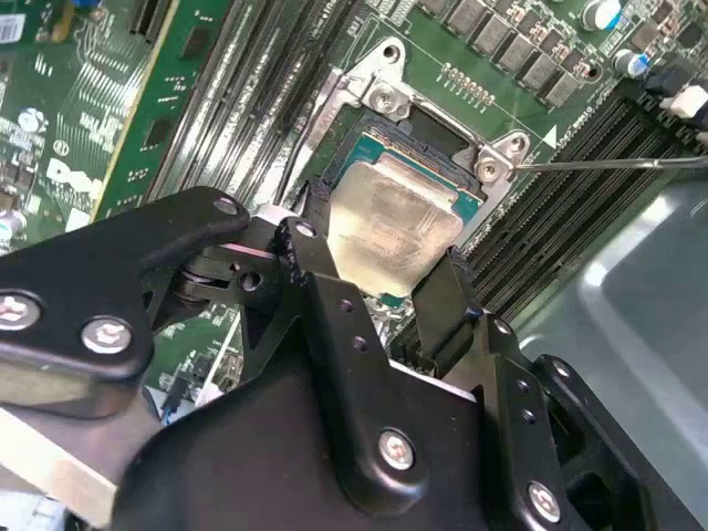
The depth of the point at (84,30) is 0.14 m.
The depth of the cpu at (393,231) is 0.14 m.
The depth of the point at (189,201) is 0.10 m.
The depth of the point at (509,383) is 0.09 m.
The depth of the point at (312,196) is 0.14 m.
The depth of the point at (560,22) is 0.14 m.
